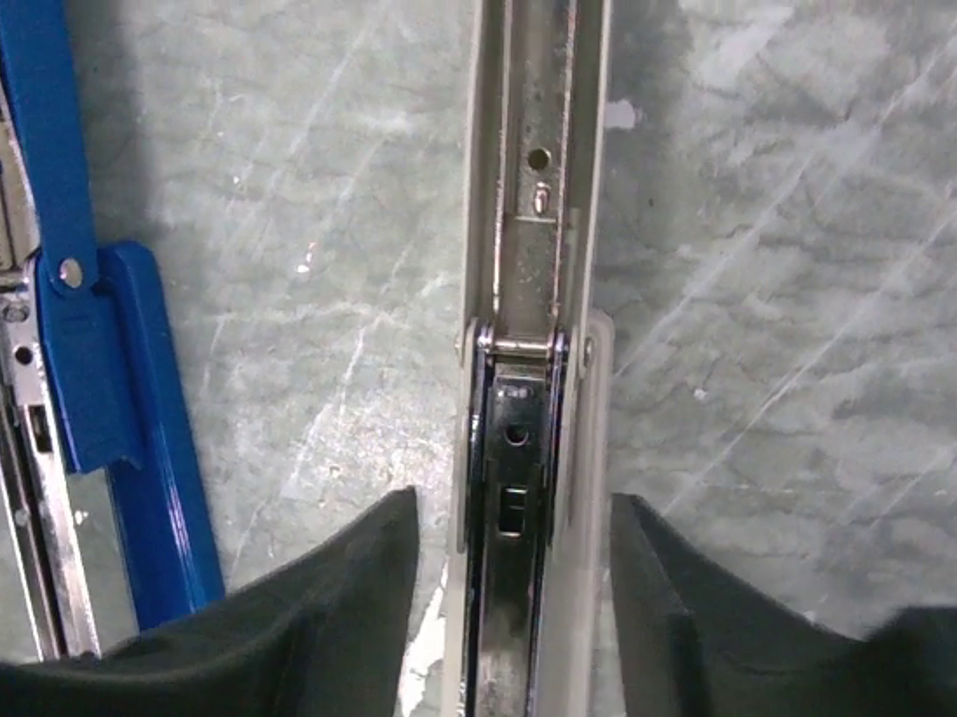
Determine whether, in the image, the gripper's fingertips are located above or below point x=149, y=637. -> The gripper's fingertips appear above point x=149, y=637 in the image.
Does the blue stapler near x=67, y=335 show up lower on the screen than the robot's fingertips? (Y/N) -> N.
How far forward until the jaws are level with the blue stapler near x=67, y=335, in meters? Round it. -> It's 0.03 meters.
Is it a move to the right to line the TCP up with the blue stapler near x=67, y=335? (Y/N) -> N
